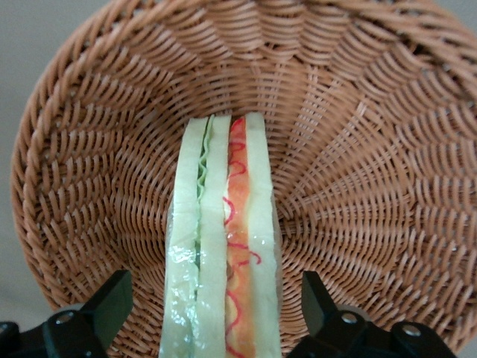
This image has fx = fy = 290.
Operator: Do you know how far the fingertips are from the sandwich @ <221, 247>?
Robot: 38 millimeters
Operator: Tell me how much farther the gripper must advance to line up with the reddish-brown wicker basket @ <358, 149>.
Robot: 37 millimeters
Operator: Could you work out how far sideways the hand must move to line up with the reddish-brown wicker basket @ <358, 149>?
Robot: right 90 millimeters
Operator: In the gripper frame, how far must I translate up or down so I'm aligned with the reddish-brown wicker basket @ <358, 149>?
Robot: up 69 millimeters
